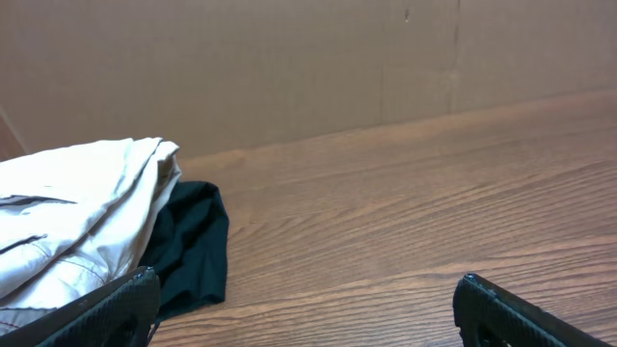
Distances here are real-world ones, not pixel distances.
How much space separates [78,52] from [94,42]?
0.106 feet

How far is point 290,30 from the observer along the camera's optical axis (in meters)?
0.533

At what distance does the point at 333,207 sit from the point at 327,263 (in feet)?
0.321

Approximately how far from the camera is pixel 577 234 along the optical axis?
1.031ft

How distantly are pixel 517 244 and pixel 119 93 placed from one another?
626 mm

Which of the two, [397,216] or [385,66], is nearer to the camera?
[397,216]

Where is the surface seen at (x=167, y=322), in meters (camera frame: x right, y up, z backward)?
(-0.132, -0.138, -0.289)

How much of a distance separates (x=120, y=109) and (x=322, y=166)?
14.76 inches

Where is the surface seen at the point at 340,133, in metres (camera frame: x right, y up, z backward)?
(0.062, 0.079, -0.612)

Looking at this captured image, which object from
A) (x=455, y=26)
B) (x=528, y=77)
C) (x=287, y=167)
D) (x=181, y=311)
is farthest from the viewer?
(x=528, y=77)

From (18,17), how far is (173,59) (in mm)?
223

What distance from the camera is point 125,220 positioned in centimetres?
28.4

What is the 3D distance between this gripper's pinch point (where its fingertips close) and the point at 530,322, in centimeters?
5.6

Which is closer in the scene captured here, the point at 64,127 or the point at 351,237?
the point at 351,237

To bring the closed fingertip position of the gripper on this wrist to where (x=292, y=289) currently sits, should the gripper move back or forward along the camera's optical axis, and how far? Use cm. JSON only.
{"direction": "forward", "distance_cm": 20.7}

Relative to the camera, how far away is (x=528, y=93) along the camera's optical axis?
648 millimetres

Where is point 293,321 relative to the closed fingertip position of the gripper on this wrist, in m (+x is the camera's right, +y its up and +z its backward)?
(-0.013, -0.095, -0.177)

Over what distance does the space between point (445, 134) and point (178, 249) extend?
0.461m

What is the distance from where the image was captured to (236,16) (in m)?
0.513

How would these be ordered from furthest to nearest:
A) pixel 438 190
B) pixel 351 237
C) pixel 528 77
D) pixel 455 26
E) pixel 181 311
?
pixel 528 77
pixel 455 26
pixel 438 190
pixel 351 237
pixel 181 311

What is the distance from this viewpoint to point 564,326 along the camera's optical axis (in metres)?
0.062

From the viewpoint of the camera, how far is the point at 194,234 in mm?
358

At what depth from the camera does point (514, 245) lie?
313mm

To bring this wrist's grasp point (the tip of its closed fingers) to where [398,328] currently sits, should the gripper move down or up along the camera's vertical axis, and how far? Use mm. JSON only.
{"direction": "down", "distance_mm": 92}

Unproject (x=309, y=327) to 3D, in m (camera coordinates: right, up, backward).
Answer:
(0.001, -0.131, -0.266)

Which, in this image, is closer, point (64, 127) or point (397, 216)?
point (397, 216)

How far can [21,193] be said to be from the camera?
0.290 metres
